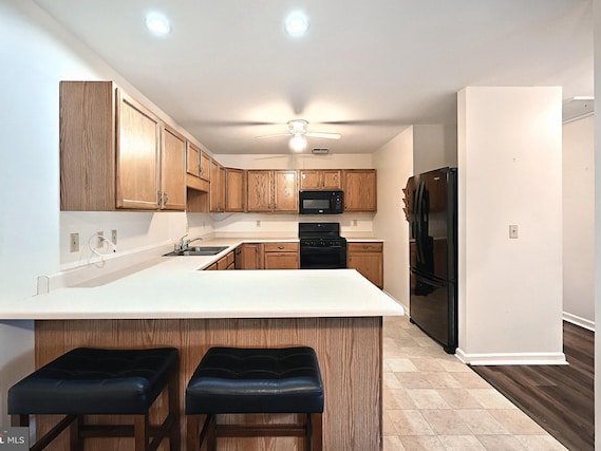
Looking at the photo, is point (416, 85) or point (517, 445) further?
point (416, 85)

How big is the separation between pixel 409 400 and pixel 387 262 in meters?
2.61

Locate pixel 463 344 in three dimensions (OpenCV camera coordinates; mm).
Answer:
(1425, 1048, 2697)

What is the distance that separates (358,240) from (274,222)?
156 centimetres

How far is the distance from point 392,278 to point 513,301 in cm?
178

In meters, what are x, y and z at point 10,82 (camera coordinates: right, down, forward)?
(-1.31, -0.64, 1.34)

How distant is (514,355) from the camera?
264 cm

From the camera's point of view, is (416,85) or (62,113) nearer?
(62,113)

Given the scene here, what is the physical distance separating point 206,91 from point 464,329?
3.02m

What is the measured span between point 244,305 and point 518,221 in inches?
98.9

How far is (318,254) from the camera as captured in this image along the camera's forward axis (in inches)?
185

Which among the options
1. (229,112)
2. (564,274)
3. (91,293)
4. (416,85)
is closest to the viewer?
(91,293)

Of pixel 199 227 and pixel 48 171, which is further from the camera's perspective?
pixel 199 227

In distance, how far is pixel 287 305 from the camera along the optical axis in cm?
132

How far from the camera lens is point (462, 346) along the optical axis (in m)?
2.71

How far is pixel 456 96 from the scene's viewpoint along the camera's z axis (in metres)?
2.77

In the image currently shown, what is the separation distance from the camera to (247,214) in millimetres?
5393

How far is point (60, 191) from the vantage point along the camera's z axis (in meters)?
1.61

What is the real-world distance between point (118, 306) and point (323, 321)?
912mm

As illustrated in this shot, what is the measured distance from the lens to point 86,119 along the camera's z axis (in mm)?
1593

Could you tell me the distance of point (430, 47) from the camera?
76.7 inches

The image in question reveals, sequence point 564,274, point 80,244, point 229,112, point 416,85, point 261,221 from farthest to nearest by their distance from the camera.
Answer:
1. point 261,221
2. point 564,274
3. point 229,112
4. point 416,85
5. point 80,244

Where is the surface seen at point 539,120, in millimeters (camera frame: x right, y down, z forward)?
(2022, -887, 2621)
